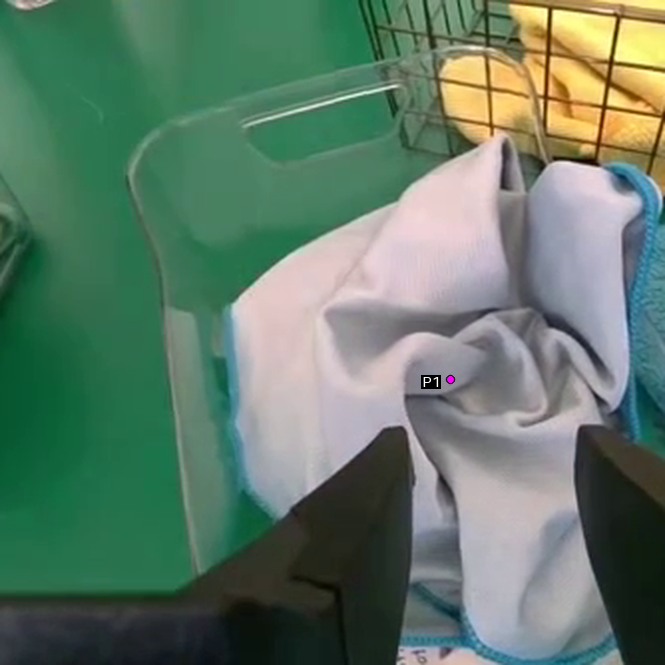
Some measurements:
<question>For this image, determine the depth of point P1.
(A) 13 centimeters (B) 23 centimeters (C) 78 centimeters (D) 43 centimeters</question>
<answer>(B)</answer>
